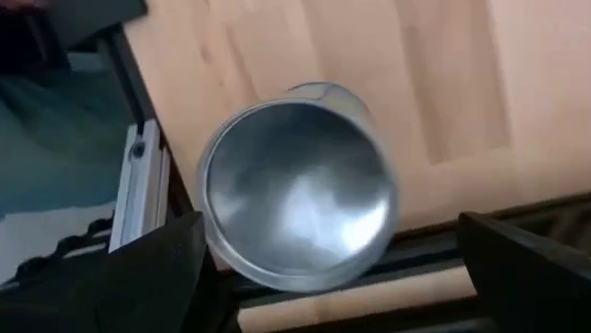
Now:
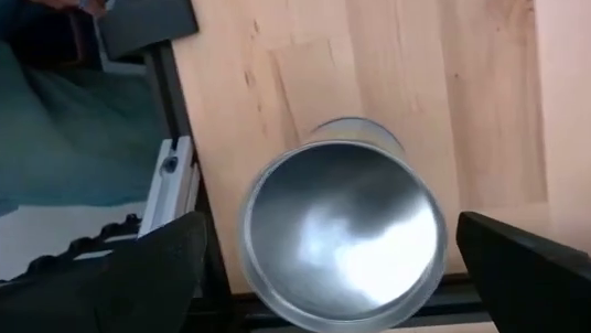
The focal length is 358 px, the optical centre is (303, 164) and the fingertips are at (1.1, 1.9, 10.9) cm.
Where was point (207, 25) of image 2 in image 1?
[156, 5]
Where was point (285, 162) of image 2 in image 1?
[237, 125]
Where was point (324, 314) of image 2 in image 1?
[295, 273]
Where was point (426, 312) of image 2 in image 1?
[403, 264]
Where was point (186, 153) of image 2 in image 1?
[154, 137]
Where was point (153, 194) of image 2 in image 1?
[124, 182]
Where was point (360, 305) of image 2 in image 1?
[325, 262]
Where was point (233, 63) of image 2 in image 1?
[188, 41]
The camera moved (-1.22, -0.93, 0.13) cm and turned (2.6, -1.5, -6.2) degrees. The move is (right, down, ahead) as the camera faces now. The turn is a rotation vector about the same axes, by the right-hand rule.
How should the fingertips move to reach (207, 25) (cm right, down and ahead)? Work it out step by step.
In image 1: (156, 5)
Lens distortion: small
Without the rotation = (156, 5) rotated by (-2.6, 1.5, 6.2) degrees = (186, 12)
Shift in x = 186 - 207 = -21 px
Pixels from centre = 186 - 303 = -117 px
Depth = (focal length * move right - pixels from centre * move ahead) / shift = (358 * (-1.22) - (-117) * 0.13) / (-21) = (-436.76 - (-15.21)) / (-21) = -421.55 / (-21) = 20.1 cm
Right of the camera = (x - centre x) * depth / focal length = (207 - 303) * 20.1 / 358 = -5.4 cm
Down from the camera = (y - centre y) * depth / focal length = (25 - 164) * 20.1 / 358 = -7.8 cm
From the fingertips = (right, down, depth) - fingertips = (-5.4, -7.8, 20.1) - (1.1, 1.9, 10.9) = (-6.5, -9.7, 9.2) cm
Between the fingers? no
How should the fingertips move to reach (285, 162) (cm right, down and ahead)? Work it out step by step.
In image 1: (237, 125)
Lens distortion: small
Without the rotation = (237, 125) rotated by (-2.6, 1.5, 6.2) degrees = (251, 135)
Shift in x = 251 - 285 = -34 px
Pixels from centre = 251 - 303 = -52 px
Depth = (focal length * move right - pixels from centre * move ahead) / shift = (358 * (-1.22) - (-52) * 0.13) / (-34) = (-436.76 - (-6.76)) / (-34) = -430 / (-34) = 12.6 cm
Right of the camera = (x - centre x) * depth / focal length = (285 - 303) * 12.6 / 358 = -0.6 cm
Down from the camera = (y - centre y) * depth / focal length = (162 - 164) * 12.6 / 358 = -0.1 cm
From the fingertips = (right, down, depth) - fingertips = (-0.6, -0.1, 12.6) - (1.1, 1.9, 10.9) = (-1.7, -2.0, 1.7) cm
Between the fingers? no
